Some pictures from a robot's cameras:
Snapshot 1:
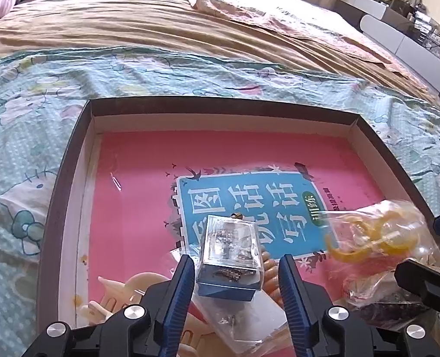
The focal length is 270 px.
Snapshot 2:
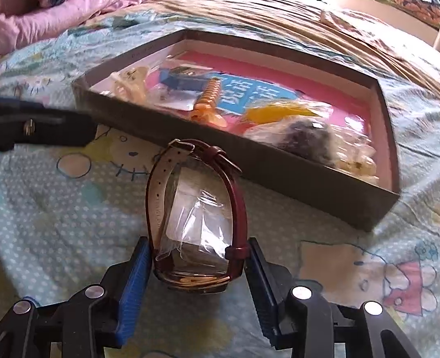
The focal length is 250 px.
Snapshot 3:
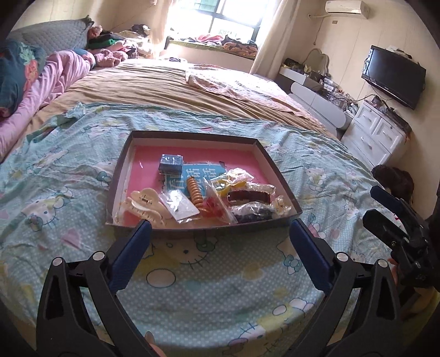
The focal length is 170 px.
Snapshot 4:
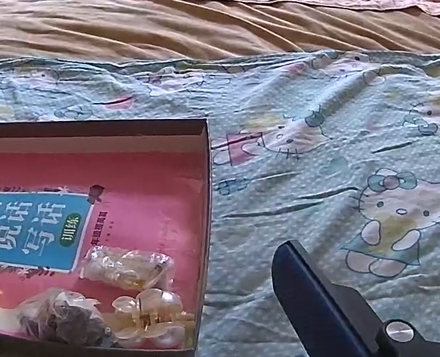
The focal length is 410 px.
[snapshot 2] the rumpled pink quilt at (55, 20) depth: 46.9 cm
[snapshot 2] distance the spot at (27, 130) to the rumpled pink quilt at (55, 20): 67.4 cm
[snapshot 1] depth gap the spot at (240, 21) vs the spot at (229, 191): 37.8 cm
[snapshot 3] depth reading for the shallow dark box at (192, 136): 37.1 cm
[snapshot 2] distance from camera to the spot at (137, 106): 18.1 cm
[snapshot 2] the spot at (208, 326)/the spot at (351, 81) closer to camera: the spot at (208, 326)
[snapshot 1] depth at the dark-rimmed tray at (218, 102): 24.9 cm
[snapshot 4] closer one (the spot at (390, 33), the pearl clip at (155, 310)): the pearl clip at (155, 310)
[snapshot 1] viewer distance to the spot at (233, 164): 23.8 cm
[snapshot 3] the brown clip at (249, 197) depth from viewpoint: 26.2 cm
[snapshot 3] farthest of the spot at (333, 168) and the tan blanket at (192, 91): the tan blanket at (192, 91)
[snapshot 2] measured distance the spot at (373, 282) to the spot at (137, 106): 21.1 cm
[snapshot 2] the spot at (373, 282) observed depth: 13.2 cm
